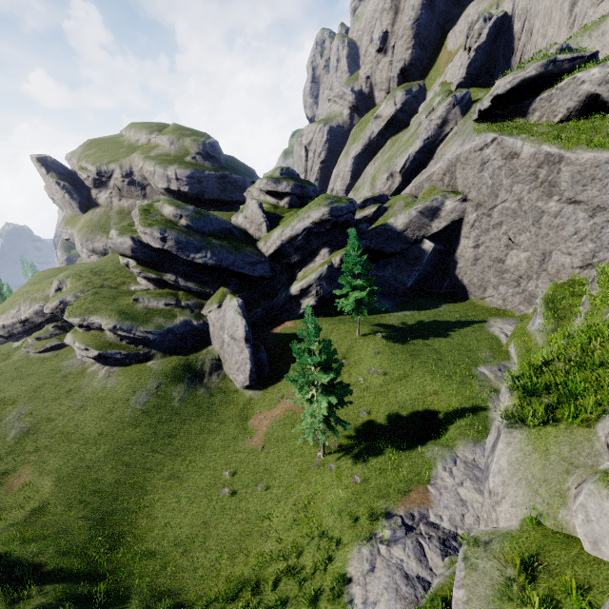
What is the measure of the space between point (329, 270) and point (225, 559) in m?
25.5

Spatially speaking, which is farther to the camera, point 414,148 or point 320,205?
point 414,148

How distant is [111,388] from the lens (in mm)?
28859

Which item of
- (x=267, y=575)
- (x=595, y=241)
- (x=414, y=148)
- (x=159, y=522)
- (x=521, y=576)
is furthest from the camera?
(x=414, y=148)

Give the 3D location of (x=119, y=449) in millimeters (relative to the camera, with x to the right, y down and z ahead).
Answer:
(-14644, 11482, 24094)

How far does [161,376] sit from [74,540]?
1382 centimetres

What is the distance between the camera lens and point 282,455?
22.4m

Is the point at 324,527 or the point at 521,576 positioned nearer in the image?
the point at 521,576

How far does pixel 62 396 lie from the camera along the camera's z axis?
28531mm

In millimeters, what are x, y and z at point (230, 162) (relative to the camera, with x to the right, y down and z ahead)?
(-15515, -29929, 64062)

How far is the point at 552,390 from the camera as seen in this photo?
10781 millimetres

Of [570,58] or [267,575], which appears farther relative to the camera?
[570,58]

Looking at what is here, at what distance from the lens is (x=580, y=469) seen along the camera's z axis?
902 cm

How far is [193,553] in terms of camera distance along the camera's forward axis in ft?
57.6

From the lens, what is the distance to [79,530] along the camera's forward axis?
18.7m

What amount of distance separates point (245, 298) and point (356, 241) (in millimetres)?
15792

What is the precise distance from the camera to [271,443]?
933 inches

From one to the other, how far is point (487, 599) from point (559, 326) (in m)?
20.6

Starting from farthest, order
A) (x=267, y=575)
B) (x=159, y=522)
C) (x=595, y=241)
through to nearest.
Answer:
(x=595, y=241) > (x=159, y=522) > (x=267, y=575)

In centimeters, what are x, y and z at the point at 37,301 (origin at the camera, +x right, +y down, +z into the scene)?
(-3662, -46, 4178)

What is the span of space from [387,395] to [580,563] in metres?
16.8

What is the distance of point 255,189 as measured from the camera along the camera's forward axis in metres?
44.4

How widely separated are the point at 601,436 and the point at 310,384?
12549 millimetres
